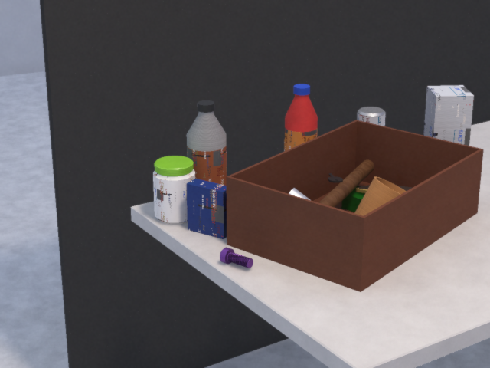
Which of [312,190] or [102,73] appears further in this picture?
[102,73]

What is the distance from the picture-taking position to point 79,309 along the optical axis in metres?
2.125

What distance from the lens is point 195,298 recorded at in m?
2.298

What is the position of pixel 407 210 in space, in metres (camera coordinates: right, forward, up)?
(0.252, 1.488, -0.041)

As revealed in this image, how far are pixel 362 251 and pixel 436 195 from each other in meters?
0.218

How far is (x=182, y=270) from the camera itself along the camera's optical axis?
225.0 centimetres

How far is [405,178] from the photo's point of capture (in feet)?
5.818

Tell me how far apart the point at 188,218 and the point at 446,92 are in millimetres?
514

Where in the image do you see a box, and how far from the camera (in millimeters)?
[207, 208], 1598 millimeters

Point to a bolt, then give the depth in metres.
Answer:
(235, 258), 1.500 metres

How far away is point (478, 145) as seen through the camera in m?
2.040

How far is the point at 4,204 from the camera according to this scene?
3349 millimetres

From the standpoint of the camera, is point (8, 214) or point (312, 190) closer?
point (312, 190)

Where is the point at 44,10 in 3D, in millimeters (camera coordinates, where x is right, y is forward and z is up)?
(-390, 1866, 336)

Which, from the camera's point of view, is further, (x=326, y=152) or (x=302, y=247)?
(x=326, y=152)

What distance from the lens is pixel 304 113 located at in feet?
5.751

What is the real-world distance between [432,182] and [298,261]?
0.252m

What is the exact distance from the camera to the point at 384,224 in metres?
1.439

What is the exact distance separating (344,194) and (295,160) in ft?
0.365
